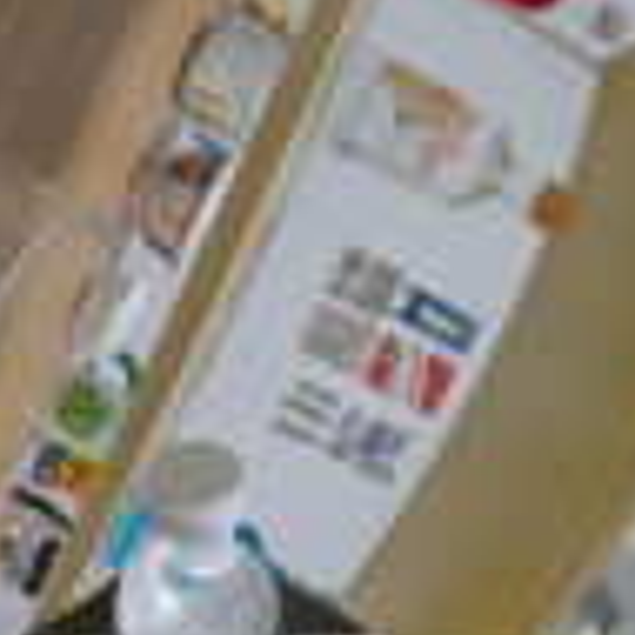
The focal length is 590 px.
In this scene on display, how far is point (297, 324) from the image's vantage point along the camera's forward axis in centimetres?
202.3

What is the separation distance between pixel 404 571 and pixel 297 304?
1.701 metres

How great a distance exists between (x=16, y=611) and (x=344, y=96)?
281.7 cm

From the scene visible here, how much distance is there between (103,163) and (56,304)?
36.9 cm

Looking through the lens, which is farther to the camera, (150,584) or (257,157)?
(257,157)

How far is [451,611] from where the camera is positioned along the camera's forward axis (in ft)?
0.827

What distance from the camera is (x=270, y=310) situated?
2.014 metres

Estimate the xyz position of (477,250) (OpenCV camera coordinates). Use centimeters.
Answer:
(57.7, -22.9, 201.3)

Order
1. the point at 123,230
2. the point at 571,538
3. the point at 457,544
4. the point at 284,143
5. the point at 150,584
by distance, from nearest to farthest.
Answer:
the point at 150,584 → the point at 284,143 → the point at 571,538 → the point at 457,544 → the point at 123,230

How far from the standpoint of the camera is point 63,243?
0.385 feet

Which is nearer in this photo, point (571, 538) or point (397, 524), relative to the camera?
point (571, 538)

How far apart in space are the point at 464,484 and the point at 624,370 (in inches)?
5.14

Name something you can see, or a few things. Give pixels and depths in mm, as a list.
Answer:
- small bottle [197,618]: 100 mm

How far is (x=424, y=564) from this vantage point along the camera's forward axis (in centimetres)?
30.9

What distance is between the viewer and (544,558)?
8.32 inches

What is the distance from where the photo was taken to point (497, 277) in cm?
202.8

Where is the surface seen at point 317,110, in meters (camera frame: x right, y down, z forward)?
(0.002, -0.064, 0.175)

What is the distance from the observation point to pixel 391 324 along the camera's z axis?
6.674ft
